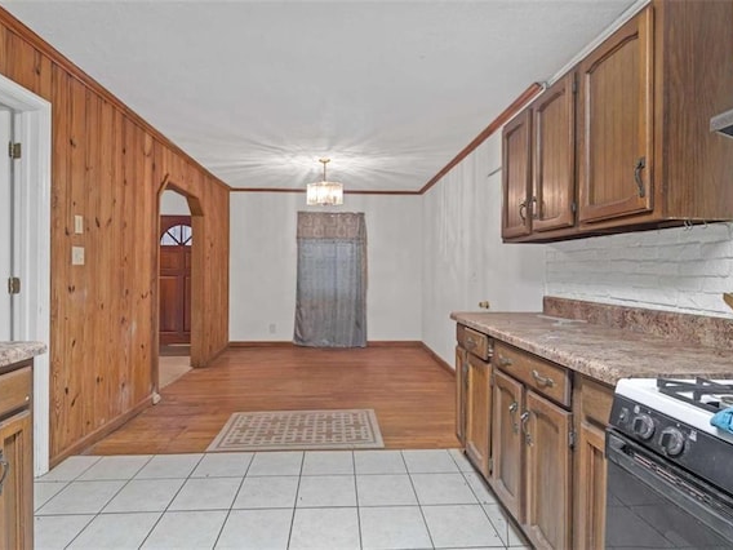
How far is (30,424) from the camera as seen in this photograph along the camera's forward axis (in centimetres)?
134

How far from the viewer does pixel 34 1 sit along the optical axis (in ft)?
6.30

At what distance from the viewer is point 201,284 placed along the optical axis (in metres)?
5.22

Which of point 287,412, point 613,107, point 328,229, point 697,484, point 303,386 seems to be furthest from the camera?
point 328,229

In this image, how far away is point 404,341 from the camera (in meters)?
6.57

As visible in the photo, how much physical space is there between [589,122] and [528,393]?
1120 millimetres

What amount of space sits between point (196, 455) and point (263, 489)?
66cm

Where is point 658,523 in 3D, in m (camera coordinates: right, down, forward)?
(0.63, 0.54, 0.97)

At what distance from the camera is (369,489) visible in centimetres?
229

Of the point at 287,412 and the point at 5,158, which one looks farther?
the point at 287,412

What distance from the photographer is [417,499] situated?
220 cm

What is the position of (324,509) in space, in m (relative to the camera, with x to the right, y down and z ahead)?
(-0.20, 1.12, 2.10)

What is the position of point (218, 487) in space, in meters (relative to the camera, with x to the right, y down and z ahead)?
(-0.78, 1.12, 2.29)

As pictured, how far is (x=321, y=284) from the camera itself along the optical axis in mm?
6432

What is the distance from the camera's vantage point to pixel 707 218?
4.89 ft

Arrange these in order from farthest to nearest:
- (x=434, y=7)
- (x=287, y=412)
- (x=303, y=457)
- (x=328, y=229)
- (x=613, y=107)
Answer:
1. (x=328, y=229)
2. (x=287, y=412)
3. (x=303, y=457)
4. (x=434, y=7)
5. (x=613, y=107)

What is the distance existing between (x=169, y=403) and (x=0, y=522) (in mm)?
2690

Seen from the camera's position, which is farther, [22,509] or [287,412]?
[287,412]

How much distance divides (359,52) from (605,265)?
1684 mm

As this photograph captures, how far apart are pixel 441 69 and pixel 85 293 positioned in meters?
2.59

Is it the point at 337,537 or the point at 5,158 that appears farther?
the point at 5,158

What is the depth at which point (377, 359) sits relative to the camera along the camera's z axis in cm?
561

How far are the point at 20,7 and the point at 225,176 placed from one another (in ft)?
11.4
